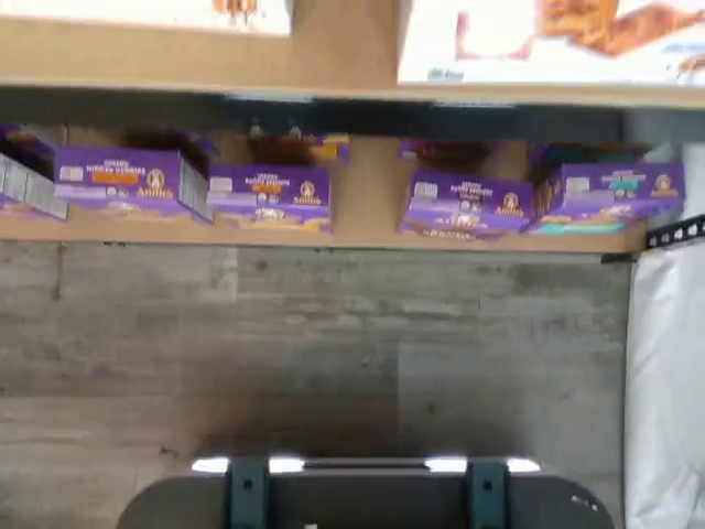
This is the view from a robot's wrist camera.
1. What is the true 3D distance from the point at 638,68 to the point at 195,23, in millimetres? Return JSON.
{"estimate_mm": 185}
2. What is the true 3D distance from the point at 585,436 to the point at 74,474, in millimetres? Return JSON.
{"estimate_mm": 756}
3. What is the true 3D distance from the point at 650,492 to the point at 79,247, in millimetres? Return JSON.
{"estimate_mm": 916}
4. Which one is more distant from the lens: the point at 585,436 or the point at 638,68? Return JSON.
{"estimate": "point at 585,436"}
